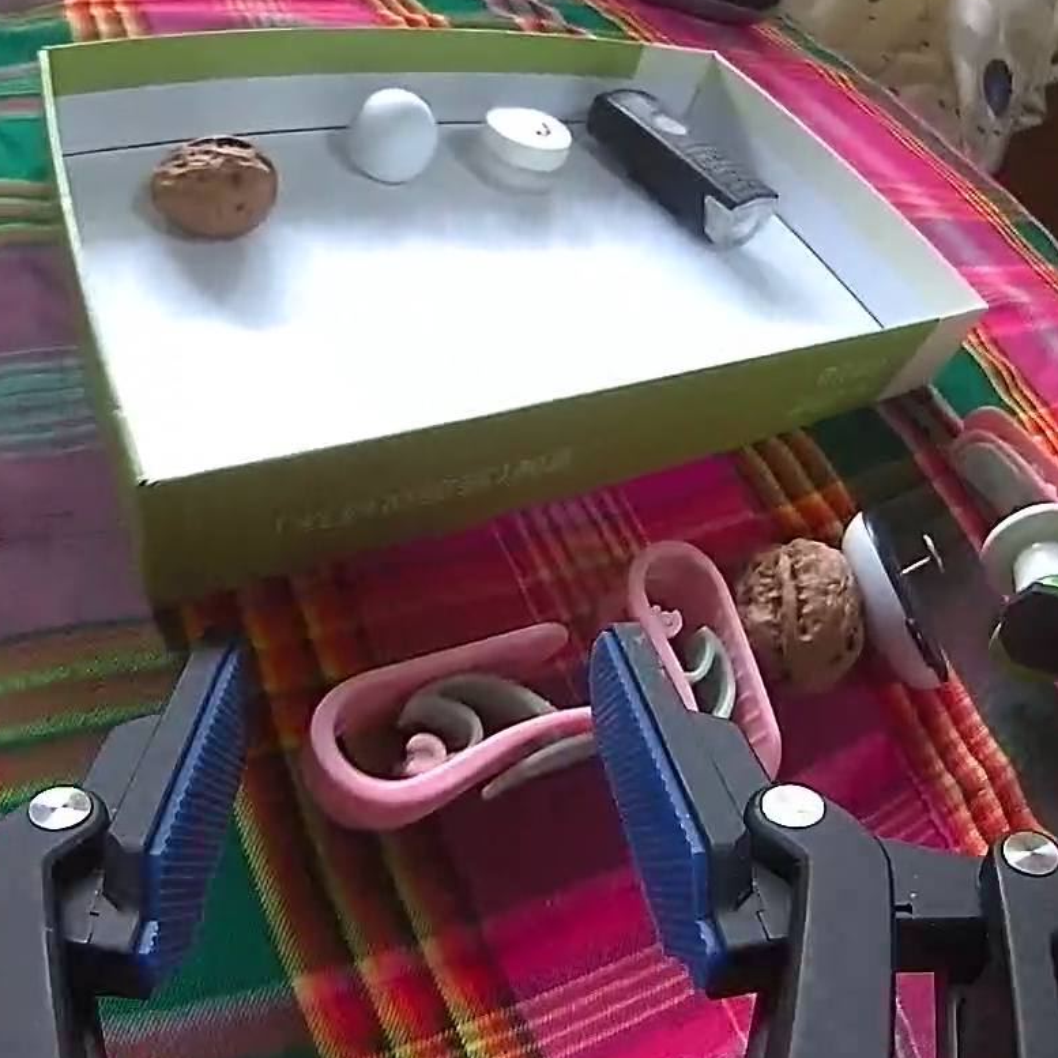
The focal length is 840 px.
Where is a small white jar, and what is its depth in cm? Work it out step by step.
Pixel: (527, 147)
Edge pixels: (482, 127), (568, 153)
Apparent size = √((568 - 482)² + (153 - 127)²) = 90 px
True size ≈ 2.6 cm
Distance from the camera = focal length × true size / apparent size = 840 × 2.6 / 90 = 24.3 cm
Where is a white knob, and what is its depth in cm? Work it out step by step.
Pixel: (391, 134)
Edge pixels: (366, 176), (419, 96)
Apparent size = √((419 - 366)² + (176 - 96)²) = 96 px
True size ≈ 2.7 cm
Distance from the camera = focal length × true size / apparent size = 840 × 2.7 / 96 = 23.6 cm
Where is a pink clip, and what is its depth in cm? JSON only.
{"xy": [430, 772], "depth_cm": 11.8}
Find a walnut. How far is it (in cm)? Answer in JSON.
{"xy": [214, 188], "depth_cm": 18.3}
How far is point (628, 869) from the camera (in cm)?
12.3
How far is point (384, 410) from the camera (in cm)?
17.7
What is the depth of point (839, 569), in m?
0.141
